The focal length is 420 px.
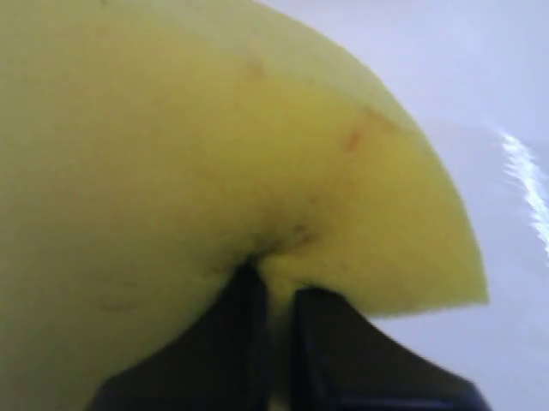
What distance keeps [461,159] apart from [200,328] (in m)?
0.096

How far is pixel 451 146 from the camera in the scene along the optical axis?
5.08 inches

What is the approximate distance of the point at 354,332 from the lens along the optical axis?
7.4 cm

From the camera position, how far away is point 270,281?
0.098m

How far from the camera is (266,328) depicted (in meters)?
0.078

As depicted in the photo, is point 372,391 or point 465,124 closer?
point 372,391

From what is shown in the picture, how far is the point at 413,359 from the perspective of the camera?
6.5 cm

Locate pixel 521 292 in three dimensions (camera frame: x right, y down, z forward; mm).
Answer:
(85, 36, 146)

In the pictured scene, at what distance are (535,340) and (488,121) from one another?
0.276 ft

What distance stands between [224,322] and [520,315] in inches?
4.74

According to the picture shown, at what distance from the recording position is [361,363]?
0.205ft

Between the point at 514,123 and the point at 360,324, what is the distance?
3.43 inches

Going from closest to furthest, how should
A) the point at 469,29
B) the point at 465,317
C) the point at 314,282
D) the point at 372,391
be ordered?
1. the point at 372,391
2. the point at 314,282
3. the point at 469,29
4. the point at 465,317

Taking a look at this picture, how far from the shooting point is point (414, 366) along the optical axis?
0.062m

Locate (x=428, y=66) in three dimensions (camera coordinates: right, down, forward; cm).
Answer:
(4.4, -3.4, 12.1)

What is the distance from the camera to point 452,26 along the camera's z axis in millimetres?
118

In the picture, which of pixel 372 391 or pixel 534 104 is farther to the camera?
pixel 534 104
